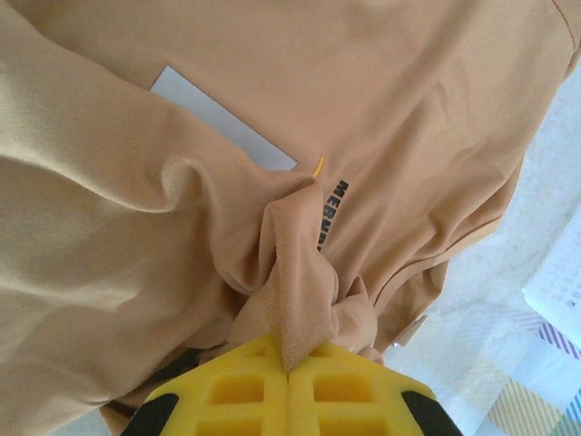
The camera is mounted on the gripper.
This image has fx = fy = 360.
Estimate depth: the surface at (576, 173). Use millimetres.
about 367 mm

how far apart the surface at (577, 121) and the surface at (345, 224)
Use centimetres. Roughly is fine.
about 28 cm

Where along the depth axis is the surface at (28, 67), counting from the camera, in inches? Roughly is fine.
about 3 in

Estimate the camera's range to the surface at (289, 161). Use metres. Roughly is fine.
about 0.15 m

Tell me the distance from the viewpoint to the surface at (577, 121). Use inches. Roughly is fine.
about 12 in

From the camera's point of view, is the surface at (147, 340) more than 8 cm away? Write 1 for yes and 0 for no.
1

